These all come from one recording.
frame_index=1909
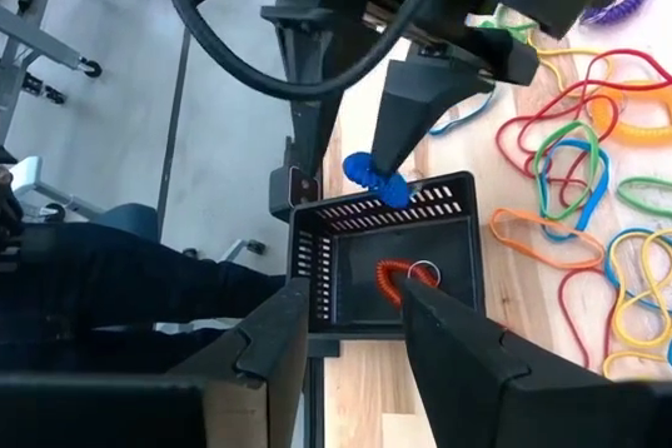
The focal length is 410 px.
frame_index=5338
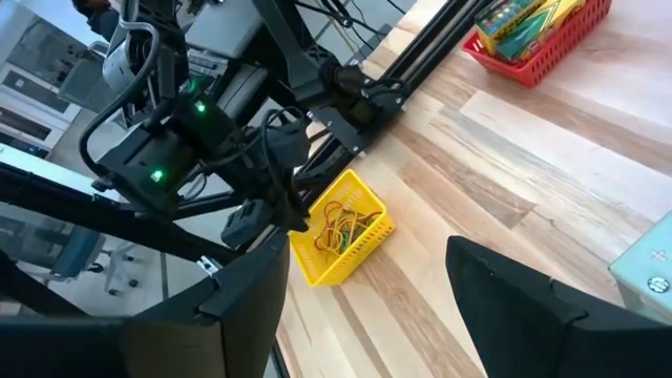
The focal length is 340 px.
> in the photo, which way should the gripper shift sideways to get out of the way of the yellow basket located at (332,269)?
right
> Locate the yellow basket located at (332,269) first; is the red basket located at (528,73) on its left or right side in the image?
right
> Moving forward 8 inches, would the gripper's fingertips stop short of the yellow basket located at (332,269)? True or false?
true
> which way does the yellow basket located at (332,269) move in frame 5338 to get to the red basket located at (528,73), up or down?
up
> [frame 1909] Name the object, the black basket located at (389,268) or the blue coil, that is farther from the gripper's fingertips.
the black basket
